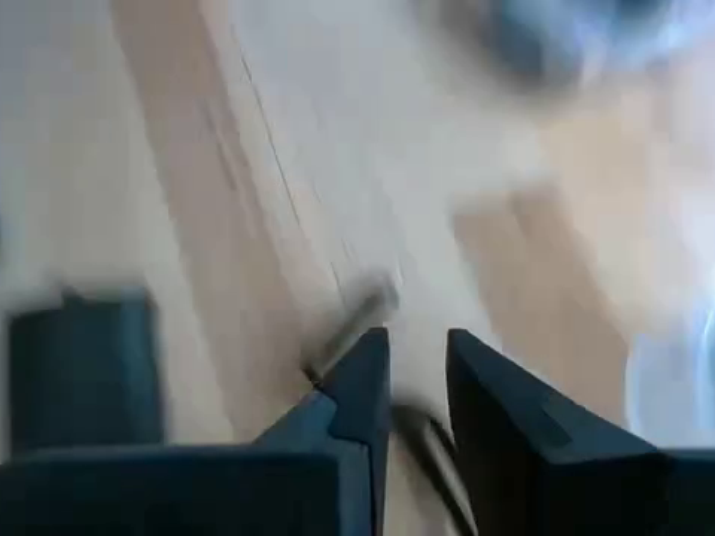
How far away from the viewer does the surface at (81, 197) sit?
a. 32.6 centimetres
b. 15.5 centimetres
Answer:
b
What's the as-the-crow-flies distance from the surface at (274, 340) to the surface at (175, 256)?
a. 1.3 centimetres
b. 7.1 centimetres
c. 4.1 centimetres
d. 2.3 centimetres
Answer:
c
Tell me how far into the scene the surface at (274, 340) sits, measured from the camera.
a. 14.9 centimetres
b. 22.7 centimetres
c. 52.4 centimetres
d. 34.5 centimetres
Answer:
a
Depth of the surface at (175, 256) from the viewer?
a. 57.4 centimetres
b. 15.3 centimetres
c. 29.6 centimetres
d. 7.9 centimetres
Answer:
b
